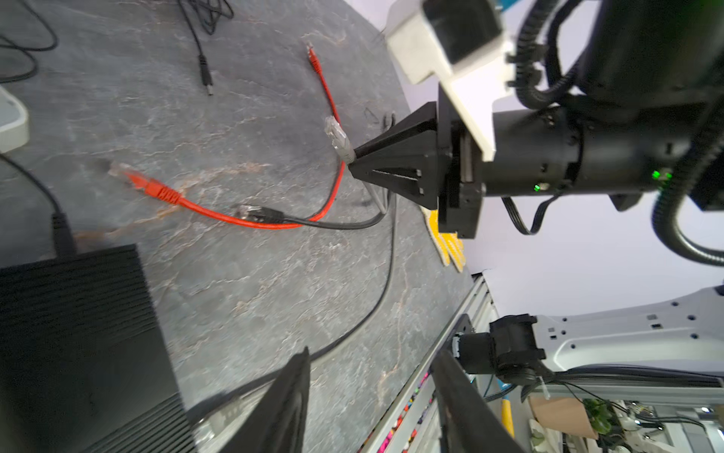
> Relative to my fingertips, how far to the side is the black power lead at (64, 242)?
My estimate is 6.6 in left.
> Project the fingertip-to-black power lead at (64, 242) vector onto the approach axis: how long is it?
The black power lead at (64, 242): 2.5 in.
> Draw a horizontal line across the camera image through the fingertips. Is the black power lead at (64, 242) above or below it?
In the camera image, the black power lead at (64, 242) is above the fingertips.
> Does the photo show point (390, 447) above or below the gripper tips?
Point (390, 447) appears below the gripper tips in the photo.
